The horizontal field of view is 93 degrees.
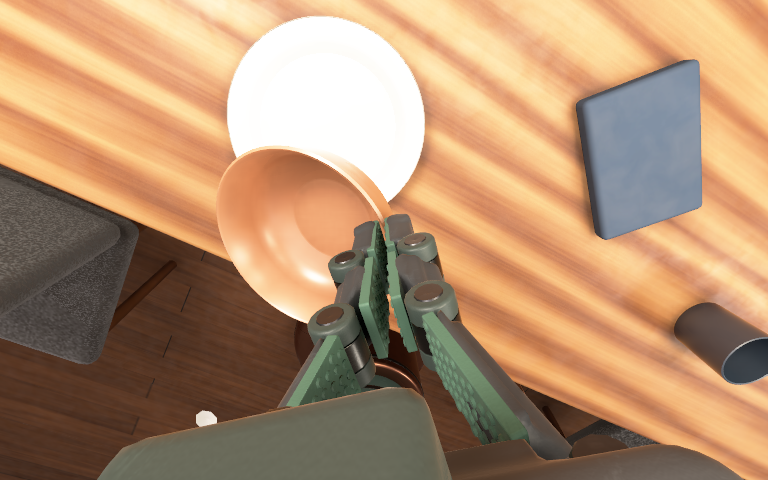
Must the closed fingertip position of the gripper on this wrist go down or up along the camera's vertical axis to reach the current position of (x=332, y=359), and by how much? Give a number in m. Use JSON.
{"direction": "down", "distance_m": 0.026}

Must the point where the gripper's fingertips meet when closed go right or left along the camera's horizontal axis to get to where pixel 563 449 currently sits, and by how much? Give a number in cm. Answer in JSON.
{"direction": "right", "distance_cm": 3.2}

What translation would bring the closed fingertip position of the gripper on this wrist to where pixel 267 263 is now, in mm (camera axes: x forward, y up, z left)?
(82, -9, 83)

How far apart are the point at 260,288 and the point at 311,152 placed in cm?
11.3

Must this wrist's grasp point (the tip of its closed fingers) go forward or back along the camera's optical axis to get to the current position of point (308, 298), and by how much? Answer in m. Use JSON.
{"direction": "forward", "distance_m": 0.081}

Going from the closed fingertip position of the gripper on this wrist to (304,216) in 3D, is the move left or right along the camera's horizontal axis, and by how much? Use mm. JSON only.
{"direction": "left", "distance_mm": 56}

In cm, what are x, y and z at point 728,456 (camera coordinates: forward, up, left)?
(75.7, -45.2, -71.9)

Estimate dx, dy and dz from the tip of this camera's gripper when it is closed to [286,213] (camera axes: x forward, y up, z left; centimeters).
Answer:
(7.9, 2.6, 6.9)

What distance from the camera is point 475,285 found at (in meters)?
0.564

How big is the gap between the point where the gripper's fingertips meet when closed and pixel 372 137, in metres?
0.323

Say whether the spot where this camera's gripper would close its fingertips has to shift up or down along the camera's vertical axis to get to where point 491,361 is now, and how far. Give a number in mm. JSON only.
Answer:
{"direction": "down", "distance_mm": 23}

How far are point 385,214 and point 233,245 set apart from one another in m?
0.113

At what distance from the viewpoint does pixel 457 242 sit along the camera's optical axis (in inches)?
20.99

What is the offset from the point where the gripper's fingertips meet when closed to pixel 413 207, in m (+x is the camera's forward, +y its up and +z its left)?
(0.336, 0.053, -0.040)

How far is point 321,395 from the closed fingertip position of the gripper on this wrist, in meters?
0.086

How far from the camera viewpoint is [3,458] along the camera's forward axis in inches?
68.56

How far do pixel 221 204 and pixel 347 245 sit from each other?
8.3 centimetres

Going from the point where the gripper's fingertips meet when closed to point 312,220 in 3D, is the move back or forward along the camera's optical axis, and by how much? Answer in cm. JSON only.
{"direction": "forward", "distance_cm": 7.7}

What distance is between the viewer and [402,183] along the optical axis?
47.6cm

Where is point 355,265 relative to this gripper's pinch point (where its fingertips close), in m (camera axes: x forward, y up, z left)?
(-0.026, -0.003, 0.013)
